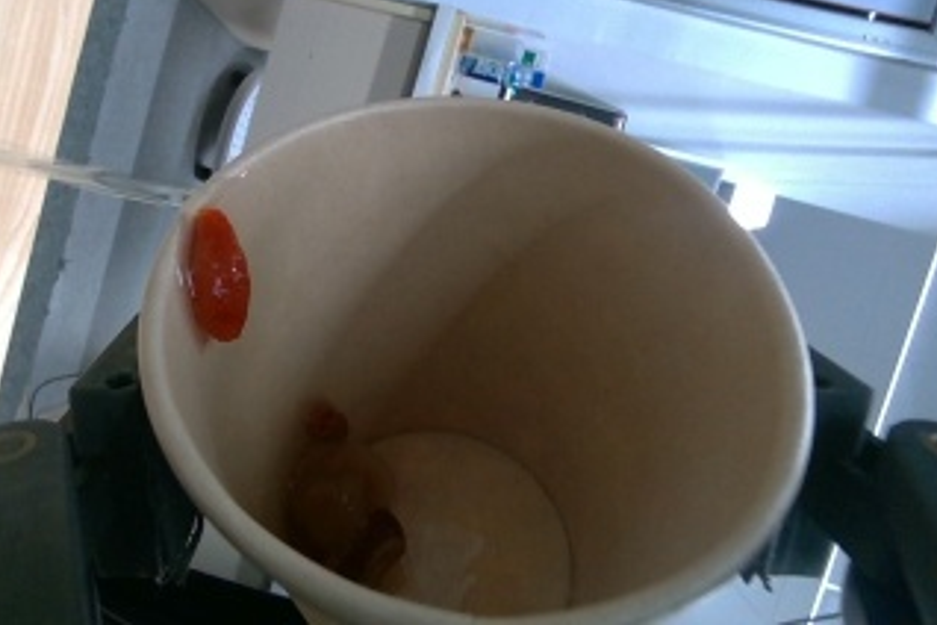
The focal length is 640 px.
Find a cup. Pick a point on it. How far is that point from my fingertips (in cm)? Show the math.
Where the fingertips would meet: at (432, 308), depth ≈ 11.2 cm
Cup: at (520, 296), depth ≈ 11.9 cm
Ahead = object depth - fingertip depth = 11.9 - 11.2 = 0.7 cm
Right of the fingertips ≈ 1.7 cm
Down from the fingertips ≈ -0.2 cm
Distance = √(ahead² + right² + down²) = √(0.7² + 1.7² + (-0.2)²) = 1.8 cm
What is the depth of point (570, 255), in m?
0.103
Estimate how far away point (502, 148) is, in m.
0.096
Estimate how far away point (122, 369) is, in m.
0.075
